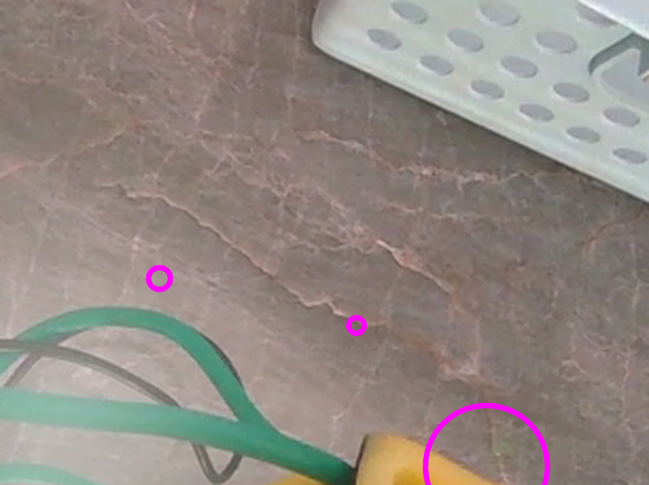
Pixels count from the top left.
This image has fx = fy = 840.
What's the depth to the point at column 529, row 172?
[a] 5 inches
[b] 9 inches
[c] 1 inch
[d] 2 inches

[b] 9 inches

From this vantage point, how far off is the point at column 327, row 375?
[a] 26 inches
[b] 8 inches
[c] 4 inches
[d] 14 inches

[b] 8 inches

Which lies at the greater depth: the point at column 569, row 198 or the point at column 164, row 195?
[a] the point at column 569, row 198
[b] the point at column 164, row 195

[a] the point at column 569, row 198

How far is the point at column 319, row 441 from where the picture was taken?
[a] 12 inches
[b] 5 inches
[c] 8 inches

[c] 8 inches

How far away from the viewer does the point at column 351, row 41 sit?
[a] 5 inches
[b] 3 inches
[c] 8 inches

[c] 8 inches

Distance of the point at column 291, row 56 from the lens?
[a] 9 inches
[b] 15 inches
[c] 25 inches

[a] 9 inches

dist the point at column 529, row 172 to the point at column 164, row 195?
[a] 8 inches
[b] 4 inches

[b] 4 inches

